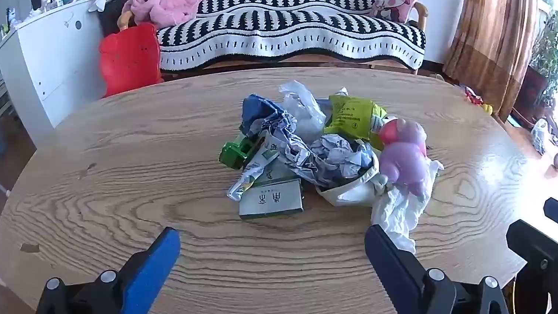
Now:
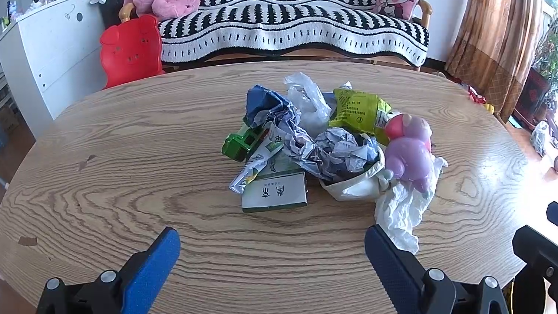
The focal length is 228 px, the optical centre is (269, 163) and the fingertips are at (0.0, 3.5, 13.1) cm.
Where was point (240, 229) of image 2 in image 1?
[238, 236]
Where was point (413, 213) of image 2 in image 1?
[410, 217]
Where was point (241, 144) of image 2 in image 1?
[237, 152]
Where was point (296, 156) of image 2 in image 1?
[291, 164]
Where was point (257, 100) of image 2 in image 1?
[252, 109]
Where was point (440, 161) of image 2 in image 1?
[435, 164]
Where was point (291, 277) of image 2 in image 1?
[289, 282]
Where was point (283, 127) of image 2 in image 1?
[278, 135]
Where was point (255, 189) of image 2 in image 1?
[252, 196]
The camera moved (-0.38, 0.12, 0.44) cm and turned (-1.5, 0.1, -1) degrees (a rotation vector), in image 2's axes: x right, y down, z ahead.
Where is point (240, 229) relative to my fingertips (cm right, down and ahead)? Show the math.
Match in image 1: (238, 236)
Lens distortion: small
Corrected for the turn = (238, 236) rotated by (1.5, -0.1, 1) degrees = (237, 229)
Parallax in x = 237 - 240 = -3 px, too small to triangulate
Depth ~ 21.1 cm
Right of the camera ~ -2.8 cm
Down from the camera ~ 6.3 cm
From the fingertips = (right, down, depth) - fingertips = (-2.8, 6.3, 21.1) - (0.0, 3.5, 13.1) = (-2.8, 2.8, 8.0) cm
Would the fingertips close on that exact spot? no
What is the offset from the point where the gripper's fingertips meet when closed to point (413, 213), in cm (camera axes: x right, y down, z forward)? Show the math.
Match in image 1: (410, 217)
Lens distortion: too large to triangulate
Depth ~ 18.8 cm
Right of the camera ~ 14.2 cm
Down from the camera ~ 4.9 cm
From the fingertips = (right, down, depth) - fingertips = (14.2, 4.9, 18.8) - (0.0, 3.5, 13.1) = (14.2, 1.4, 5.7) cm
Would the fingertips close on that exact spot? no
